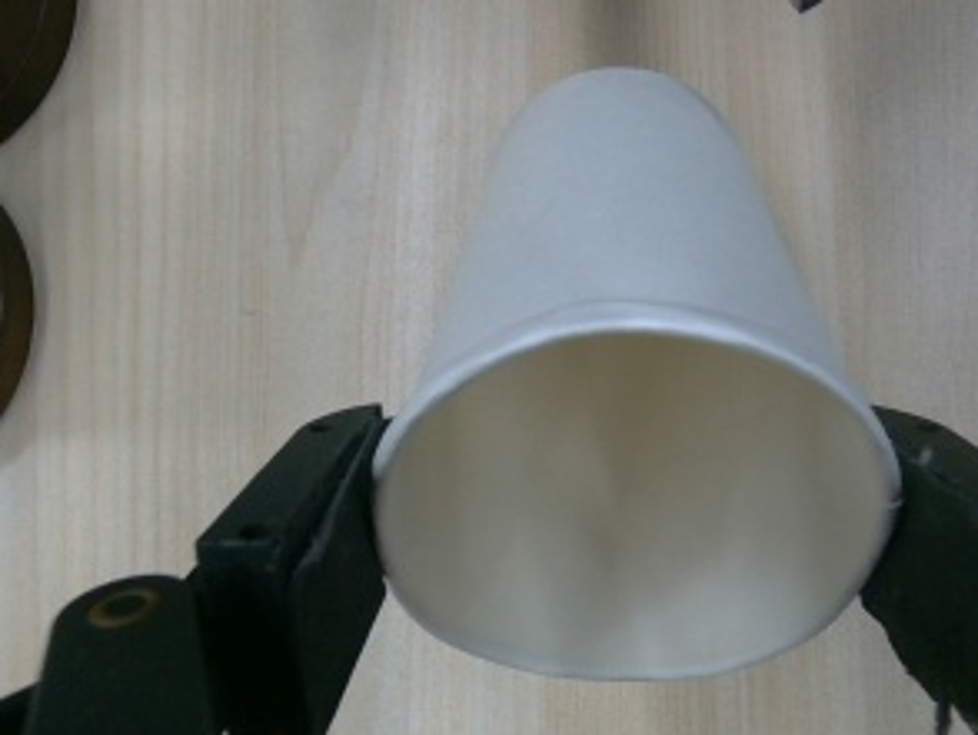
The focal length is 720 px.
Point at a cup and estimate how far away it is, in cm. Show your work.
Location: (676, 540)
Endpoints: (559, 673), (756, 186)
Apparent size = √((756 - 559)² + (673 - 186)²) = 525 px
Actual size ≈ 7.1 cm
Depth = focal length × actual size / apparent size = 720 × 7.1 / 525 = 9.7 cm
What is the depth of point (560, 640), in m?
0.093
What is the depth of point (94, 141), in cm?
22.1
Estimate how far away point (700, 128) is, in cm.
10.8
